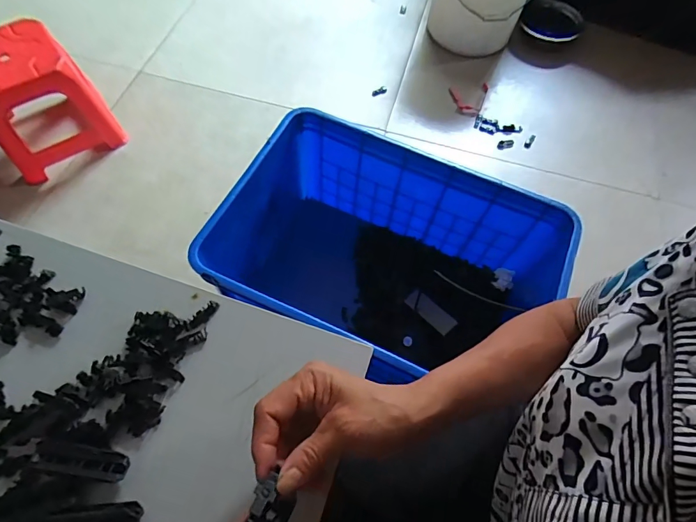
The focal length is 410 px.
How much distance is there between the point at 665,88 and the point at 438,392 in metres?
1.742

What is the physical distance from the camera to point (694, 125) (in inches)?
51.41

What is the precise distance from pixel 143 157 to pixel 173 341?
95.0 cm

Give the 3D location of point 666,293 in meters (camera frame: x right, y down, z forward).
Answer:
(0.177, 0.018, 0.229)

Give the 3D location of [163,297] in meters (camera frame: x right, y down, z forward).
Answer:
(-0.173, 0.034, 0.389)

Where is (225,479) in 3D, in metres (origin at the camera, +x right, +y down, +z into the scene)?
(-0.098, 0.174, 0.330)

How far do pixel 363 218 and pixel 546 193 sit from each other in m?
0.582

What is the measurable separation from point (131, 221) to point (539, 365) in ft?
3.449

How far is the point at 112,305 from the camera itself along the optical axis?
38.3 centimetres

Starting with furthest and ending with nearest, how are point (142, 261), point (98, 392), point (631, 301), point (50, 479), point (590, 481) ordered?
point (142, 261), point (98, 392), point (50, 479), point (631, 301), point (590, 481)

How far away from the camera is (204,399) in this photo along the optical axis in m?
0.353

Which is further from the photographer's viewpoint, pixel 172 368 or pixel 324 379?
pixel 172 368

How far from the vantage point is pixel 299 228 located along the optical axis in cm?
96.9

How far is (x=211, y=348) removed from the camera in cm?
36.9

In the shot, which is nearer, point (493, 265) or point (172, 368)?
point (172, 368)

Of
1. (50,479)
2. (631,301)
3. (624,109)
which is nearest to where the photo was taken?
(631,301)

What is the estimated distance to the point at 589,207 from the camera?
1.216 m

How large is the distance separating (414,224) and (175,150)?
708 mm

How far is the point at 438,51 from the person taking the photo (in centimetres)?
145.5

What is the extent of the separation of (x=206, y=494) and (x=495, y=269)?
0.822 metres

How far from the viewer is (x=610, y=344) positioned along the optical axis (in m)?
0.243

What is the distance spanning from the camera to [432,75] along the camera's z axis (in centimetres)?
134.7

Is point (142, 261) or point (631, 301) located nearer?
point (631, 301)
